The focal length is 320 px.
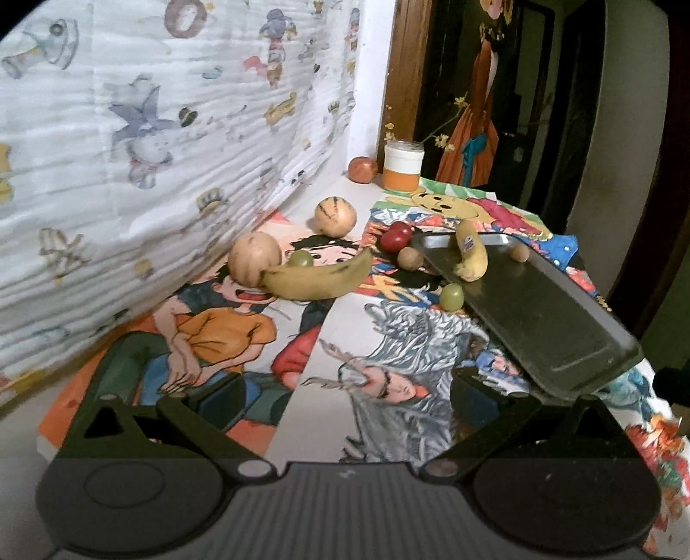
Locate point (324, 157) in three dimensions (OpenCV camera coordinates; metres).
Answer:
(-0.036, -0.219, 0.467)

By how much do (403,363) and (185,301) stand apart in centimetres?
19.2

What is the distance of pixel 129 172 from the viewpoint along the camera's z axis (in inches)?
5.84

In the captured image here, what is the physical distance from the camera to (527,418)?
76 mm

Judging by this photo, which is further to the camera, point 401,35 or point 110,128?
point 401,35

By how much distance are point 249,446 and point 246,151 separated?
0.24 metres

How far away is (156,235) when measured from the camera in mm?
185

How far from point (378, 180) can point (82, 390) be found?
690mm

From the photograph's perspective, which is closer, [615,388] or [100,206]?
[100,206]

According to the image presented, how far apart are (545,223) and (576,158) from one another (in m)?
0.59

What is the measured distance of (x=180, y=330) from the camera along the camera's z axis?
0.23 m

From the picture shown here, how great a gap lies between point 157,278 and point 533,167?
2.69 m

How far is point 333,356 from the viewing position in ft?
0.76

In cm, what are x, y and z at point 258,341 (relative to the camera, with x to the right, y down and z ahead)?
(-6.9, 3.3, 23.6)

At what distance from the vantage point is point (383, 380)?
21.9 centimetres

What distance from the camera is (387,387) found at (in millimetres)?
213

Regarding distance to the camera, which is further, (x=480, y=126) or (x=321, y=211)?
(x=480, y=126)

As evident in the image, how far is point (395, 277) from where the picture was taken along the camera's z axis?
1.126ft

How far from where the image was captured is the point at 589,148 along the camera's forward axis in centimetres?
122.3

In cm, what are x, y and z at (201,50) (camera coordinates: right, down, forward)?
(-10.2, -17.1, 15.3)

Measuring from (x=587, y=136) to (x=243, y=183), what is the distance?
6.226 ft

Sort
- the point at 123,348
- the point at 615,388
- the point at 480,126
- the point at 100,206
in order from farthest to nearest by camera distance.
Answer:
the point at 480,126
the point at 615,388
the point at 123,348
the point at 100,206

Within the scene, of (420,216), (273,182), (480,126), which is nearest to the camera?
(273,182)
